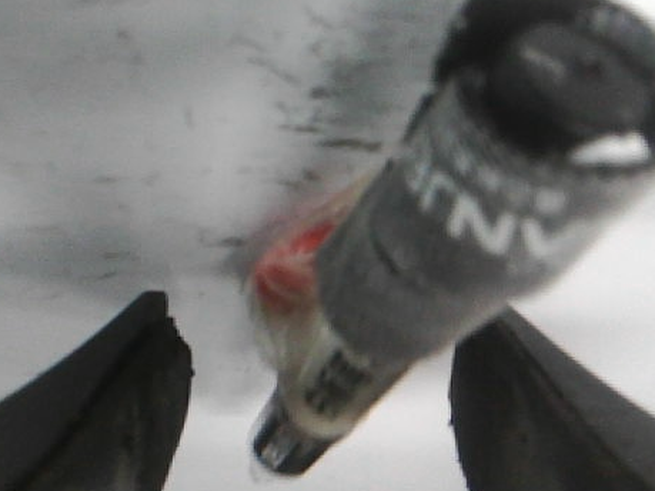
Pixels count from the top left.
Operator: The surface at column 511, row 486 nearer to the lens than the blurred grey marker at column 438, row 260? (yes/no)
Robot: no
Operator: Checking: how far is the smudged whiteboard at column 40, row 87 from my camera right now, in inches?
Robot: 3.4 inches or so.
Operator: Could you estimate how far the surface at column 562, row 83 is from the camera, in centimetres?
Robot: About 7.1 centimetres from the camera.
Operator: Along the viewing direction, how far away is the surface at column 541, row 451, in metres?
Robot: 0.089 metres, roughly.
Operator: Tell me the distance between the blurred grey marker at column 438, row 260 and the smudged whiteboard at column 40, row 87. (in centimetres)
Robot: It's about 5.3 centimetres.
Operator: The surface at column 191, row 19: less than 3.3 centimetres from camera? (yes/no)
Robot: no
